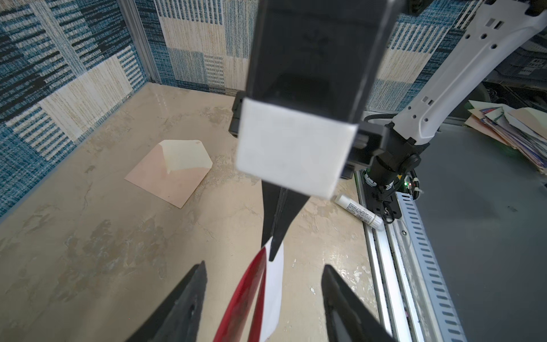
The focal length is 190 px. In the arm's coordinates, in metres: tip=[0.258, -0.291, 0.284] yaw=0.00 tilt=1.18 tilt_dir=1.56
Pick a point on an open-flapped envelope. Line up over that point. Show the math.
Open-flapped envelope: at (169, 180)
Where the gripper would land: (260, 284)
Offset right in the picture ~ -0.207 m
Offset up in the picture ~ 0.246 m
Picture right, in the arm's axes = (cos(yaw), sin(yaw)) = (cos(0.00), sin(0.00)) = (1.000, 0.000)
Picture up, in the arm's axes = (-sin(yaw), cos(yaw)) = (0.000, 1.000)
Move = offset right * picture right + offset up * picture up = -0.207 * (1.000, 0.000) + 0.246 * (0.000, 1.000) = (-0.207, 0.246) m
New position = tip + move = (0.258, -0.291) + (-0.207, 0.246) = (0.051, -0.045) m
Distance to move = sqrt((-0.207)**2 + 0.246**2) = 0.322 m
Lined up already (within 0.02 m)? 0.322 >= 0.02, so no
